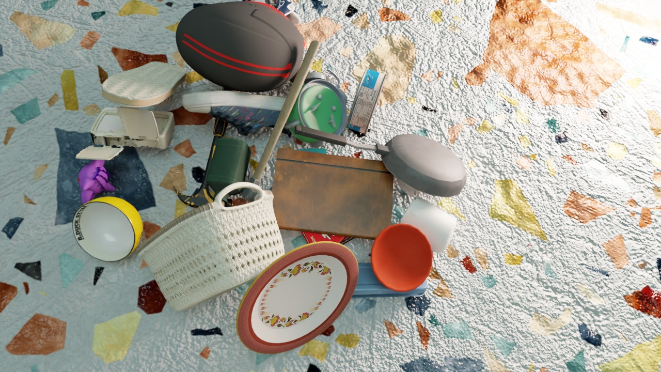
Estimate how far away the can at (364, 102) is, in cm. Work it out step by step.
Edge pixels: (375, 70), (354, 132)
Actual size ~ 13.4 cm
Apparent size = sqrt((375 - 354)**2 + (132 - 70)**2) = 65 px
Focal length ~ 470 px
Depth = focal length * actual size / apparent size = 470 * 13.4 / 65 = 96.9 cm
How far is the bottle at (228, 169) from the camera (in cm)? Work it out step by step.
Edge pixels: (228, 137), (215, 195)
Actual size ~ 11.2 cm
Apparent size = sqrt((228 - 215)**2 + (195 - 137)**2) = 59 px
Depth = focal length * actual size / apparent size = 470 * 11.2 / 59 = 89.2 cm
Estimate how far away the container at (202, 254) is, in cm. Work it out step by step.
Edge pixels: (151, 272), (273, 196)
Actual size ~ 23.7 cm
Apparent size = sqrt((273 - 151)**2 + (272 - 196)**2) = 144 px
Depth = focal length * actual size / apparent size = 470 * 23.7 / 144 = 77.4 cm
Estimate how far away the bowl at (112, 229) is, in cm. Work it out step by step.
Edge pixels: (72, 229), (142, 229)
Actual size ~ 12.7 cm
Apparent size = 142 - 72 = 70 px
Depth = focal length * actual size / apparent size = 470 * 12.7 / 70 = 85.3 cm
